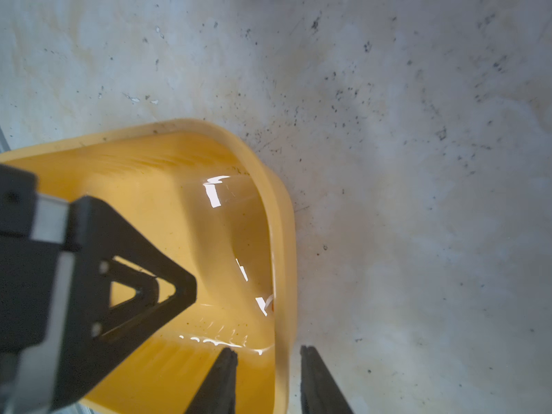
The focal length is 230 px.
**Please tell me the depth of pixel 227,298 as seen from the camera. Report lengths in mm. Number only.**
180

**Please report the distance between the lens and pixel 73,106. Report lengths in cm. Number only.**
22.1

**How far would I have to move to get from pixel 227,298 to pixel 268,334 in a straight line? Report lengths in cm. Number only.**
4.0

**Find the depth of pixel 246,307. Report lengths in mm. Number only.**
174

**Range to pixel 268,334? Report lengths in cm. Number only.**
17.1

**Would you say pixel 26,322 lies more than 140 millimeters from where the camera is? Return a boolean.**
false

